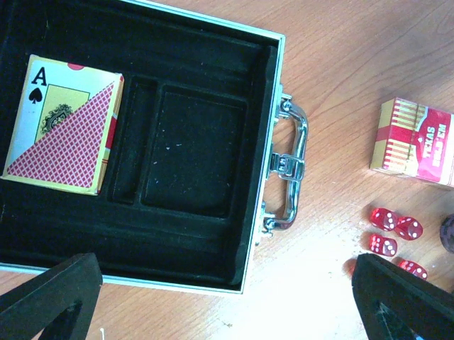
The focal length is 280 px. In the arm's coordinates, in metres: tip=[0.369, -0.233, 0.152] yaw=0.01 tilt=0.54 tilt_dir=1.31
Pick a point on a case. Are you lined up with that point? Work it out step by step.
Case: at (177, 219)
Spot straight below the gripper: (201, 229)
Gap right in the image ≈ -0.019 m
Gap up in the image ≈ 0.008 m
Image right, in the arm's axes = (cos(yaw), sin(yaw)) = (cos(0.01), sin(0.01)) = (1.000, 0.010)
Image up, in the arm's axes = (-sin(yaw), cos(yaw)) = (-0.010, 1.000)
Move = gap right × image right + gap up × image up = -0.019 × (1.000, 0.010) + 0.008 × (-0.010, 1.000) = (-0.019, 0.008) m
Target = tip + move = (0.369, -0.233) + (-0.019, 0.008) = (0.350, -0.225) m
Length of the move = √((-0.019)² + 0.008²) = 0.021 m
Lined up (within 0.02 m)? 0.021 ≥ 0.02, so no
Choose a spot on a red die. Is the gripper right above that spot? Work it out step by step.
Red die: at (384, 246)
Spot straight below the gripper: (201, 229)
Gap right in the image ≈ 0.156 m
Gap up in the image ≈ -0.018 m
Image right, in the arm's axes = (cos(yaw), sin(yaw)) = (cos(0.01), sin(0.01)) = (1.000, 0.010)
Image up, in the arm's axes = (-sin(yaw), cos(yaw)) = (-0.010, 1.000)
Move = gap right × image right + gap up × image up = 0.156 × (1.000, 0.010) + (-0.018) × (-0.010, 1.000) = (0.156, -0.016) m
Target = tip + move = (0.369, -0.233) + (0.156, -0.016) = (0.525, -0.249) m
Length of the move = √(0.156² + (-0.016)²) = 0.157 m
Lined up (within 0.02 m)? 0.157 ≥ 0.02, so no
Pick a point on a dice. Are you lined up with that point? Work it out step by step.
Dice: at (384, 219)
Spot straight below the gripper: (201, 229)
Gap right in the image ≈ 0.158 m
Gap up in the image ≈ 0.005 m
Image right, in the arm's axes = (cos(yaw), sin(yaw)) = (cos(0.01), sin(0.01)) = (1.000, 0.010)
Image up, in the arm's axes = (-sin(yaw), cos(yaw)) = (-0.010, 1.000)
Move = gap right × image right + gap up × image up = 0.158 × (1.000, 0.010) + 0.005 × (-0.010, 1.000) = (0.158, 0.007) m
Target = tip + move = (0.369, -0.233) + (0.158, 0.007) = (0.527, -0.226) m
Length of the move = √(0.158² + 0.007²) = 0.158 m
Lined up (within 0.02 m)? 0.158 ≥ 0.02, so no
